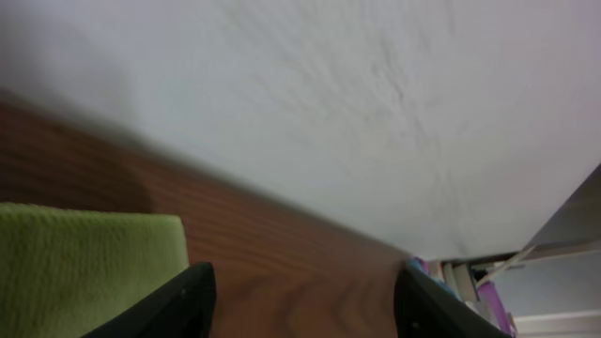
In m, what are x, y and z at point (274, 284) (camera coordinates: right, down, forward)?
(-0.023, 0.096, 0.256)

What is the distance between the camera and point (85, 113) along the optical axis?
0.514ft

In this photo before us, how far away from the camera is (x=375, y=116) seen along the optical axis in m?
0.238

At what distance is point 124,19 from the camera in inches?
5.18

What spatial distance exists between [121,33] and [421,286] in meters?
0.157

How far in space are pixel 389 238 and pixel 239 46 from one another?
22.06 inches

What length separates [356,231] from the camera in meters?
0.513

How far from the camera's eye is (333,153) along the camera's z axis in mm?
277

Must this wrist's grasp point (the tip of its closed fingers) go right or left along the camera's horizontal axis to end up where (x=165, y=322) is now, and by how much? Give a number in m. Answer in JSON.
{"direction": "left", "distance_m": 0.028}

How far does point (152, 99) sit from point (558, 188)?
679 mm

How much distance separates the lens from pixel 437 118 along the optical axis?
26.2 centimetres

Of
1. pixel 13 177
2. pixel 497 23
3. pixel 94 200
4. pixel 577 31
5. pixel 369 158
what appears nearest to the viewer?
pixel 13 177

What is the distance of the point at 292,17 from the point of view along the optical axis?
146 millimetres

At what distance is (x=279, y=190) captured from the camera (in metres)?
0.311

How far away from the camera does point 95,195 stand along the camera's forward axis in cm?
14.8

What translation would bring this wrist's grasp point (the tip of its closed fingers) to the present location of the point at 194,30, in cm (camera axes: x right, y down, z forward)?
(-5.0, -9.9, 4.8)

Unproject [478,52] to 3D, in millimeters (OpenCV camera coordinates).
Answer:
(119, -79, 204)

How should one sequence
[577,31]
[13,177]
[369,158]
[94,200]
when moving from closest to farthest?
[13,177], [94,200], [577,31], [369,158]

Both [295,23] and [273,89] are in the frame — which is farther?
[273,89]

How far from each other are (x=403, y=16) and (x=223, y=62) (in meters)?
0.099

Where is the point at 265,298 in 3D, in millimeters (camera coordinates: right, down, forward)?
(-29, 101, 239)

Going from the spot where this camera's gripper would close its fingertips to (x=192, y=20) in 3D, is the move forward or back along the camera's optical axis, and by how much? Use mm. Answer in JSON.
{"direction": "forward", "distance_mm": 42}

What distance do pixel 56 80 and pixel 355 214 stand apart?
0.379 metres

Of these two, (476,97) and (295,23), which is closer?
(295,23)

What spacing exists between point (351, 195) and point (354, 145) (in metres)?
0.125

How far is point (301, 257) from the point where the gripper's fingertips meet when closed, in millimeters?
222

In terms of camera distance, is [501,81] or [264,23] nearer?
[264,23]
